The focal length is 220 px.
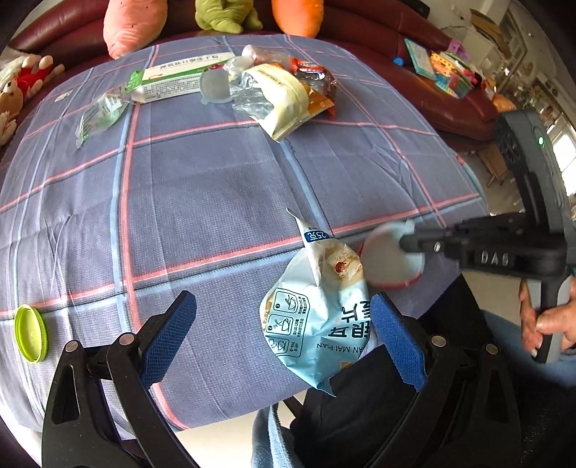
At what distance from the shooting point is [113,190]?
162mm

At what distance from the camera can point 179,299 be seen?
9.3 cm

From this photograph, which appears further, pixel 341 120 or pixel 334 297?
pixel 341 120

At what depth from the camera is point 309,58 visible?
37.2 cm

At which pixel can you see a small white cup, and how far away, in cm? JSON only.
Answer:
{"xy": [389, 259], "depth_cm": 17.3}

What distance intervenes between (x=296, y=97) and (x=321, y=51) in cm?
39.8

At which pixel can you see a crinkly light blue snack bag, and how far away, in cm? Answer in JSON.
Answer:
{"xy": [317, 324], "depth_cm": 11.4}

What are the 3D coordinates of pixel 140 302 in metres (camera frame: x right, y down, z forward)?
(-0.103, 0.050, 0.132)

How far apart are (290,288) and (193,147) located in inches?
6.62

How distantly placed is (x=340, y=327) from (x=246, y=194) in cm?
13.0

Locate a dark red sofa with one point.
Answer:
(58, 25)

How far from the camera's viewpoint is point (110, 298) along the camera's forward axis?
126 mm

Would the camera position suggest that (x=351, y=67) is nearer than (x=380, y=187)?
No

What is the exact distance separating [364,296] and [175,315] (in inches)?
3.91

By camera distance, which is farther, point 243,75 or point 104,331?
point 243,75

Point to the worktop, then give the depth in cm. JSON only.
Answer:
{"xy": [215, 179], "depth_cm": 18.7}

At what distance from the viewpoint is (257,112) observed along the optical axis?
0.208 metres

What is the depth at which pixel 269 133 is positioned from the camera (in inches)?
7.96

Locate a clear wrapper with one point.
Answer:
[100, 115]

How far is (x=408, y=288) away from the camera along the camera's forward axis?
18.2 cm

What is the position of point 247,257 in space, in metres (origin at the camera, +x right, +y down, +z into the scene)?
(-0.025, 0.018, 0.164)

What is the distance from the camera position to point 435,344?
6.1 centimetres

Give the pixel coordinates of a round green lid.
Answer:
(30,332)
